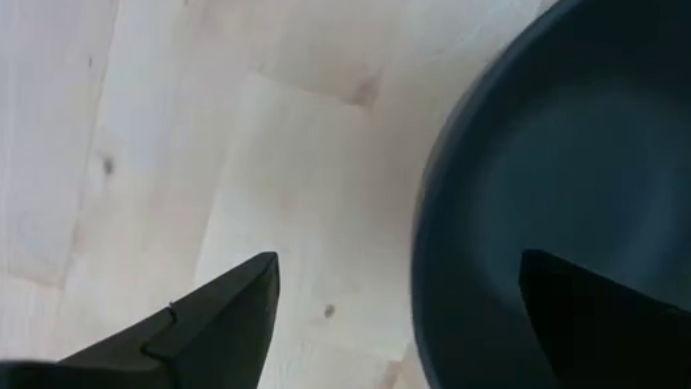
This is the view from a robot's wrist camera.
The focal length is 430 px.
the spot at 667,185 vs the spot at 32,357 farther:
the spot at 32,357
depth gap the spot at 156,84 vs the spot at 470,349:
3.0 cm
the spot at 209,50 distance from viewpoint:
15.2 cm
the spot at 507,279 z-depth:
15.4 cm
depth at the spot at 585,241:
15.5 cm
